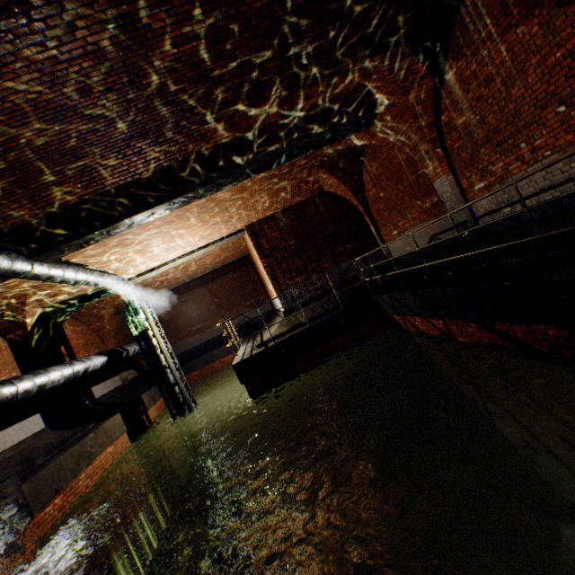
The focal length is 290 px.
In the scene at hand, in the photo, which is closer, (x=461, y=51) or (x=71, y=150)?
(x=71, y=150)

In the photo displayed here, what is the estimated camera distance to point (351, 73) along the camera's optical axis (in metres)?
5.79

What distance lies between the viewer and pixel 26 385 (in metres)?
6.86

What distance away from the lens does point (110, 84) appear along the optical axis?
149 inches

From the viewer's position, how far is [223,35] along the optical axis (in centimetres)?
385

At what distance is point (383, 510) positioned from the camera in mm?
7582

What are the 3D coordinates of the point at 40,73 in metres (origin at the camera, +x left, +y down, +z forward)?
(2.77, -2.41, 3.23)

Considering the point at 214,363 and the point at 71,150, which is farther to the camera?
the point at 214,363

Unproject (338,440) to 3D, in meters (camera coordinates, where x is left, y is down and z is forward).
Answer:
(-1.62, 4.87, 9.15)

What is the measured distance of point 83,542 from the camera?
6945mm

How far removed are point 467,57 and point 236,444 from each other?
17831 millimetres

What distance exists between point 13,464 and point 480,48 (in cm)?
1472

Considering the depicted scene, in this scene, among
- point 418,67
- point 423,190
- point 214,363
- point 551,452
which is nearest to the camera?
point 551,452

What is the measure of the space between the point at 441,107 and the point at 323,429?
9360 millimetres

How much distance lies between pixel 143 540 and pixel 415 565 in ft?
25.7

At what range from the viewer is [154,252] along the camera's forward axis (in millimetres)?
10305

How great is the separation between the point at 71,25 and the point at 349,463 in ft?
35.8

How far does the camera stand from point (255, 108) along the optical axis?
18.0 feet

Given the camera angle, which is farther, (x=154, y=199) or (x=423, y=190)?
(x=423, y=190)

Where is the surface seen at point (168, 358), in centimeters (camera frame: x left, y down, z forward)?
(448, 266, 1083)

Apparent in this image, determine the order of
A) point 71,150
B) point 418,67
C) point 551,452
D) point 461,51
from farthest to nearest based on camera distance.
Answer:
point 418,67, point 461,51, point 551,452, point 71,150

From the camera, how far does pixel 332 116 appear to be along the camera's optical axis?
6.67 meters

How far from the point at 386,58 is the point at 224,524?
46.4ft
